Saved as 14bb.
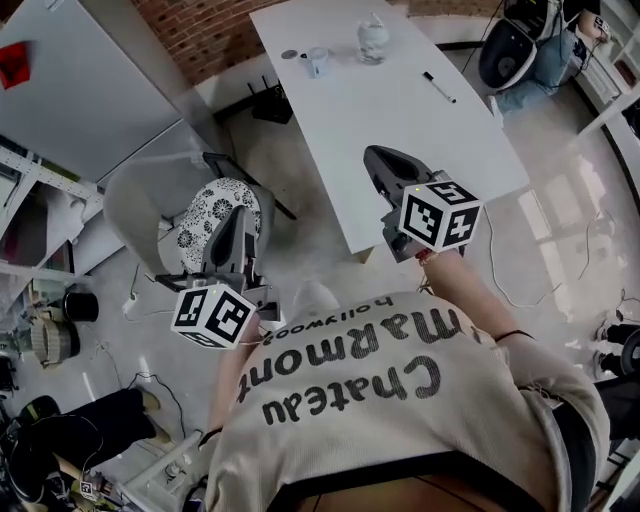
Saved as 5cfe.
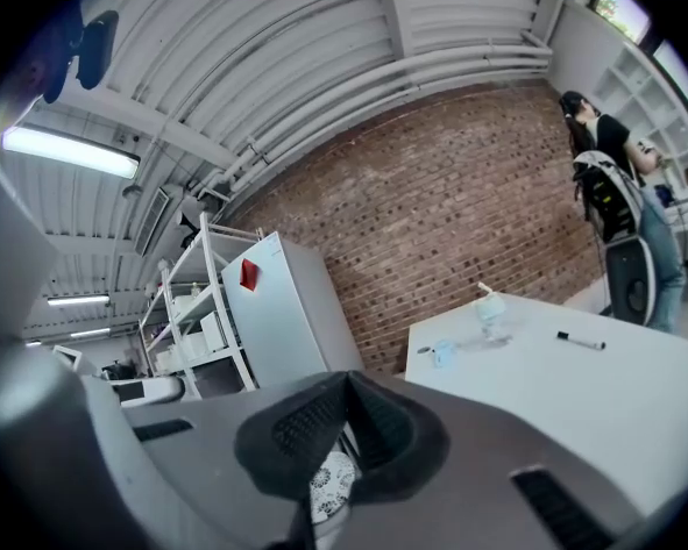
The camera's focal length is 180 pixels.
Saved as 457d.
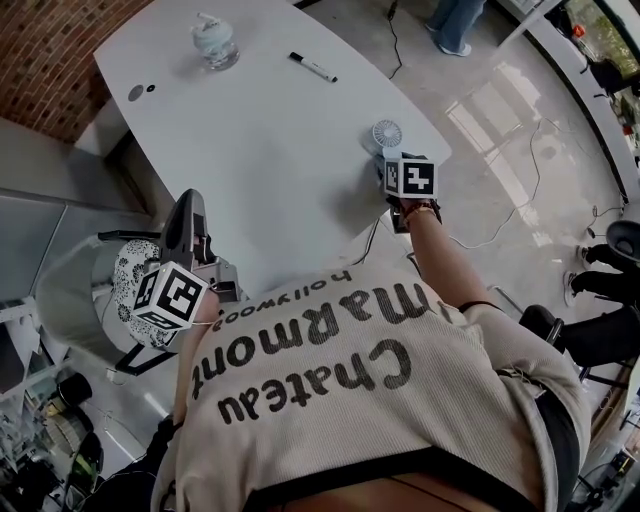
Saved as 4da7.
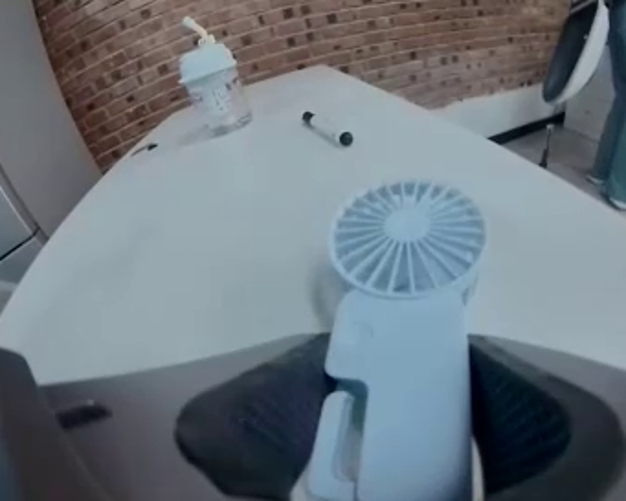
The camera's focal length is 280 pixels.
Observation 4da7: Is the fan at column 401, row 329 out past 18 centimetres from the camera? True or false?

False.

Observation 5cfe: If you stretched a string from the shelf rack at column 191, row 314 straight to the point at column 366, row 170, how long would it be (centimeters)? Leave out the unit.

194

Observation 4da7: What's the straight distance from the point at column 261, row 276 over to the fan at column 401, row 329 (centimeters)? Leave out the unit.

11

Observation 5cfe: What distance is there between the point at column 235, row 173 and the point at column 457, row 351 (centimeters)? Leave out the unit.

225

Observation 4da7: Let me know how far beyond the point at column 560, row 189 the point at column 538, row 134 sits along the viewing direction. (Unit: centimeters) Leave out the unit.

128

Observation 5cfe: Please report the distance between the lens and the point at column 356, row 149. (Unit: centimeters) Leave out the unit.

143

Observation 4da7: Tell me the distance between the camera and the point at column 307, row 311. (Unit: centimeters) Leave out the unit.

16

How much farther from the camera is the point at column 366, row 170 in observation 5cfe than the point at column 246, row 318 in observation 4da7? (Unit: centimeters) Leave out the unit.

123

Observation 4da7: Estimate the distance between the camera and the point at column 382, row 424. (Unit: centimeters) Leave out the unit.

9

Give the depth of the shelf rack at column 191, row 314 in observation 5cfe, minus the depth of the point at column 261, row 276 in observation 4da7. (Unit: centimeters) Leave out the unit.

104

